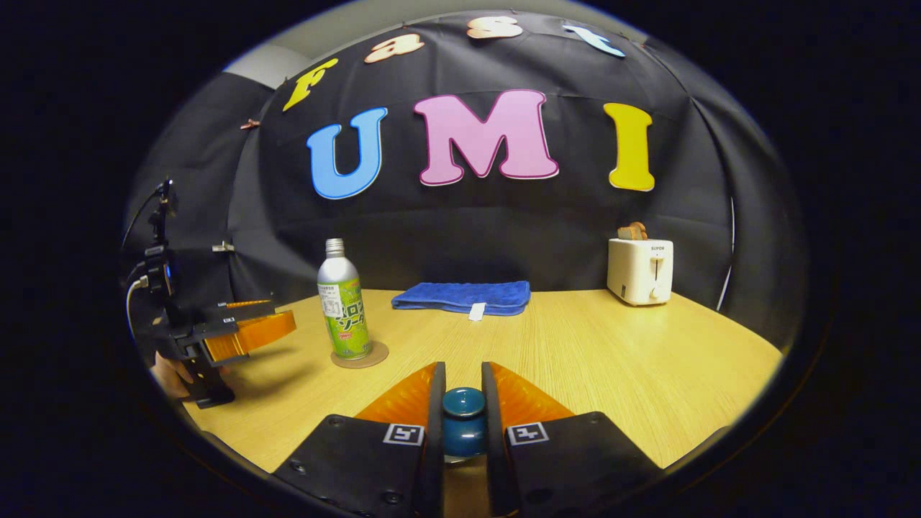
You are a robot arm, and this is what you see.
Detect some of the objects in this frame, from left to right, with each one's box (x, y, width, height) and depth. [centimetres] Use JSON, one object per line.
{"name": "blue letter U", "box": [307, 107, 80, 92], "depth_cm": 59.6}
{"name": "green aluminum bottle", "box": [317, 238, 54, 122], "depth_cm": 27.2}
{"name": "round brown coaster", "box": [330, 341, 59, 27], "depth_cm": 32.2}
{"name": "blue towel", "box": [391, 281, 139, 35], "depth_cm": 55.8}
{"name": "pink letter M", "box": [414, 89, 144, 97], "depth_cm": 48.7}
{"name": "yellow letter I", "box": [603, 103, 52, 88], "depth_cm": 46.3}
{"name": "white toaster", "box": [607, 239, 66, 67], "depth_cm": 40.3}

